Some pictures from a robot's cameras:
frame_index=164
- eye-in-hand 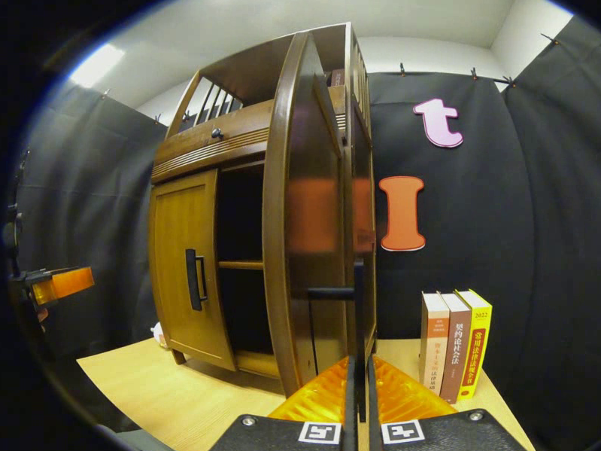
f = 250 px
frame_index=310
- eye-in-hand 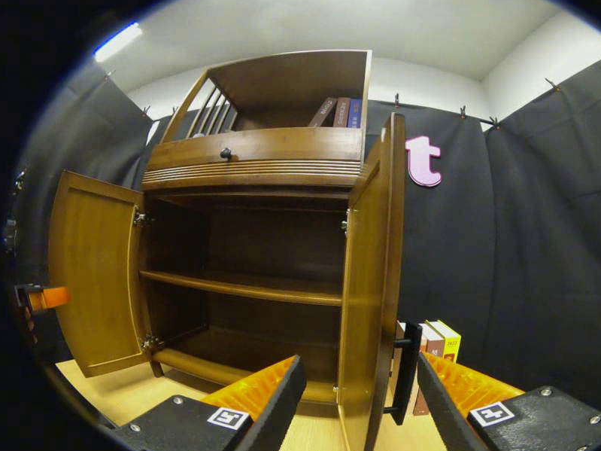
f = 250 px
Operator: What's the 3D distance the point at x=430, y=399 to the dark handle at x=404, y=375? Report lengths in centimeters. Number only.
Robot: 10.8
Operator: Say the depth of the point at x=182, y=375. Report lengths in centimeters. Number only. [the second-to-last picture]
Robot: 56.1
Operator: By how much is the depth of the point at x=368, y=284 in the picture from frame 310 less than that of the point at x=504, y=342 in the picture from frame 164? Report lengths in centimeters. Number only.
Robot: 39.5
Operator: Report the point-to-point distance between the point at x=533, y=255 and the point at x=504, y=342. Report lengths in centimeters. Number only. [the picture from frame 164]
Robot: 44.0
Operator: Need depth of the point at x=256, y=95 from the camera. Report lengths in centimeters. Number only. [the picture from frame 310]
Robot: 92.2
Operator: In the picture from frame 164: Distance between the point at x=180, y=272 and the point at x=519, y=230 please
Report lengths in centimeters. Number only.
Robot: 115.6
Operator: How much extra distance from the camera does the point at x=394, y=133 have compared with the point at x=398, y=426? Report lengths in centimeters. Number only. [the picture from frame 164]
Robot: 84.9
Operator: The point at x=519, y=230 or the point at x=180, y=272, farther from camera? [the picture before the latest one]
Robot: point at x=519, y=230
